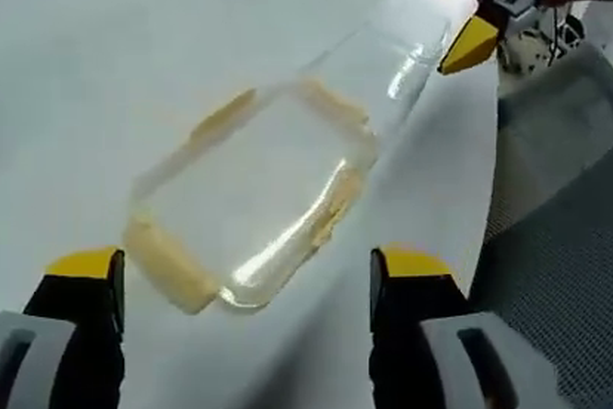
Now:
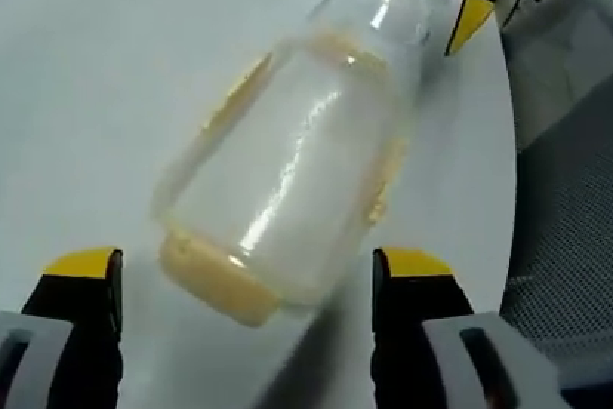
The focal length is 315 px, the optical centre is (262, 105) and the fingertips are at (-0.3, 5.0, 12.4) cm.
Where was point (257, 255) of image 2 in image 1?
[209, 256]
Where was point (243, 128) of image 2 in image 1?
[218, 152]
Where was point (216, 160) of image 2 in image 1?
[189, 172]
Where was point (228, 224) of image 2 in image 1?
[191, 225]
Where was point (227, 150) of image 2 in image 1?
[199, 166]
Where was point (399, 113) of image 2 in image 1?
[367, 159]
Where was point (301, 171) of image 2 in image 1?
[264, 192]
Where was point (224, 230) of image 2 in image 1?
[186, 229]
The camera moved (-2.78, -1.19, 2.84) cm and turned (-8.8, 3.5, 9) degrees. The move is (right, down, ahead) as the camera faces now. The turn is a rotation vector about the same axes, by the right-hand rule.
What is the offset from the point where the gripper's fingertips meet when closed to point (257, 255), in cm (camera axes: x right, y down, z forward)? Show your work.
Match in image 1: (209, 256)
Lens distortion: large, but it mostly cancels out here
With the camera's turn undone = (209, 256) rotated by (8.8, -3.5, -9) degrees = (212, 209)
Shift in y = 209 - 255 = -46 px
Pixels from centre = 209 - 105 = 104 px
Depth = (focal length * move down - pixels from centre * move ahead) / shift = (315 * (-1.19) - 104 * 2.84) / (-46) = (-374.85 - 295.36) / (-46) = -670.21 / (-46) = 14.6 cm
Right of the camera ≈ -0.3 cm
Down from the camera ≈ 7.6 cm
From the fingertips = (right, down, depth) - fingertips = (-0.3, 7.6, 14.6) - (-0.3, 5.0, 12.4) = (0.0, 2.6, 2.2) cm
Would closing now pinch that exact spot? no
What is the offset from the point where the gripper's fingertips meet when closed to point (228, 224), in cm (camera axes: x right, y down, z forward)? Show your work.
Match in image 1: (191, 225)
Lens distortion: small
With the camera's turn undone = (191, 225) rotated by (8.8, -3.5, -9) degrees = (190, 184)
Shift in y = 184 - 224 = -40 px
Pixels from centre = 184 - 105 = 79 px
Depth = (focal length * move down - pixels from centre * move ahead) / shift = (315 * (-1.19) - 79 * 2.84) / (-40) = (-374.85 - 224.36) / (-40) = -599.21 / (-40) = 15.0 cm
Right of the camera ≈ -1.7 cm
Down from the camera ≈ 6.0 cm
From the fingertips = (right, down, depth) - fingertips = (-1.7, 6.0, 15.0) - (-0.3, 5.0, 12.4) = (-1.4, 1.0, 2.6) cm
Would closing now pinch that exact spot? no
